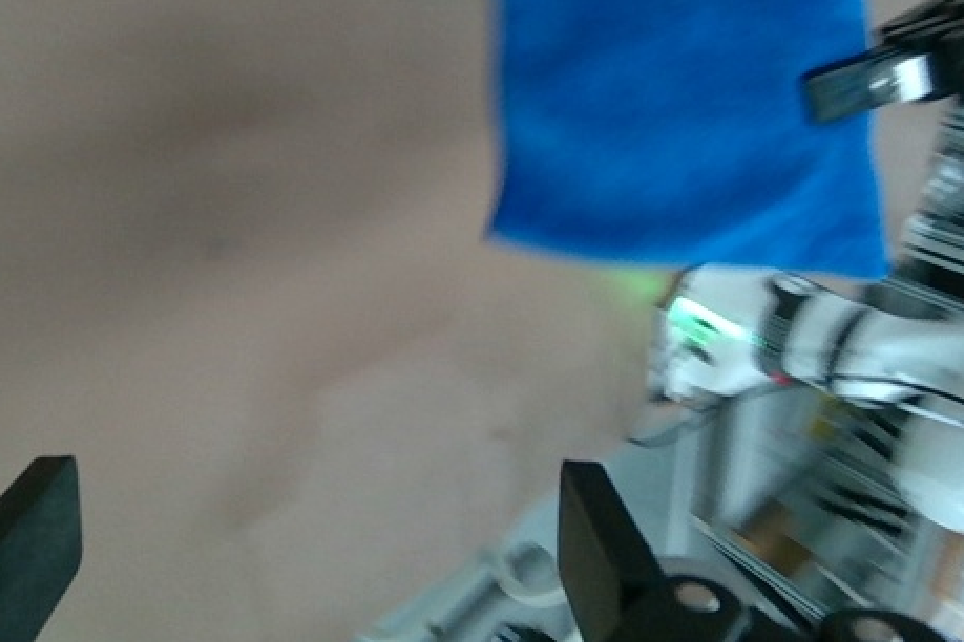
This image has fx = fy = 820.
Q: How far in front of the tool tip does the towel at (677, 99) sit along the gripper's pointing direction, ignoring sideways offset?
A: 26.3 cm
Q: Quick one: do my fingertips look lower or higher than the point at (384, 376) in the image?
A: lower
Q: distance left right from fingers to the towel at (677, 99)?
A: 16.8 cm right
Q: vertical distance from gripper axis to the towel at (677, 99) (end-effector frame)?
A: 9.2 cm up
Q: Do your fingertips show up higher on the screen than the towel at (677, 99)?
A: no
